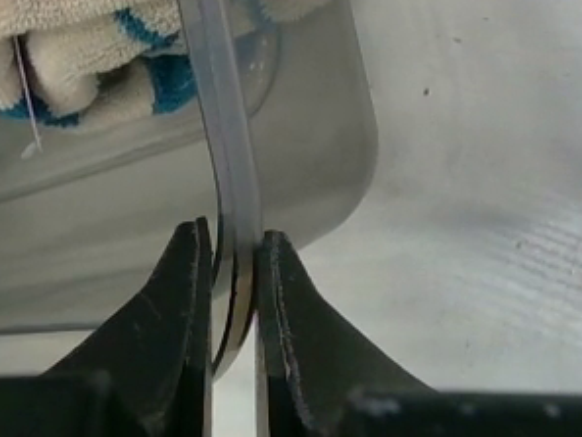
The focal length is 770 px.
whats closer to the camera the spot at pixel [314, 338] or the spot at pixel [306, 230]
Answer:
the spot at pixel [314, 338]
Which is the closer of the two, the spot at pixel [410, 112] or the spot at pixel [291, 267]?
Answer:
the spot at pixel [291, 267]
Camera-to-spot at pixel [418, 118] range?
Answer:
0.204m
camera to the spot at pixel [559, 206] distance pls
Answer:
0.185m
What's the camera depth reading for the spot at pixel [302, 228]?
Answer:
0.224m
